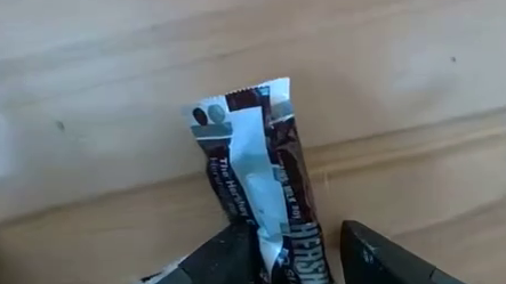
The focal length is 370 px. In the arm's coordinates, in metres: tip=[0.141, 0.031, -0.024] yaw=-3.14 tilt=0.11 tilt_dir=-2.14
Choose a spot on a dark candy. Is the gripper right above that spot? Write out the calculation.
Dark candy: at (280, 224)
Where the gripper would land: (299, 239)
Offset right in the image ≈ -0.007 m
Offset up in the image ≈ 0.010 m
Image right, in the arm's axes = (cos(yaw), sin(yaw)) = (cos(-3.14), sin(-3.14)) = (-1.000, -0.002)
Image up, in the arm's axes = (-sin(yaw), cos(yaw)) = (0.002, -1.000)
Move = offset right · image right + offset up · image up = -0.007 · (-1.000, -0.002) + 0.010 · (0.002, -1.000) = (0.007, -0.010) m
Target = tip + move = (0.141, 0.031) + (0.007, -0.010) = (0.148, 0.021) m
Length of the move = √(0.007² + (-0.010)²) = 0.012 m
Lined up (within 0.02 m)? 0.012 < 0.02, so yes
